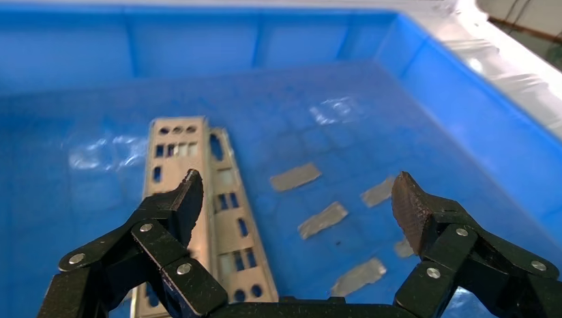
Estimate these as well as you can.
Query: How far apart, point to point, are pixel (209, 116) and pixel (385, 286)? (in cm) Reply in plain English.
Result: Between pixel (209, 116) and pixel (385, 286), the distance is 20.7 cm.
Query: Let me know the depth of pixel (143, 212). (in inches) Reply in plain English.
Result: The camera sees pixel (143, 212) at a depth of 4.6 in.
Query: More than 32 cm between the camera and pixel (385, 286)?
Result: no
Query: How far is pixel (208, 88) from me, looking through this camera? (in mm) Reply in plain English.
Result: The camera is separated from pixel (208, 88) by 308 mm.
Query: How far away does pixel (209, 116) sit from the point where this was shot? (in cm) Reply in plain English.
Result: From where the picture was taken, pixel (209, 116) is about 28.2 cm away.
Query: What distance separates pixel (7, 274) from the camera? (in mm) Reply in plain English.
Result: In this image, the depth of pixel (7, 274) is roughly 166 mm.
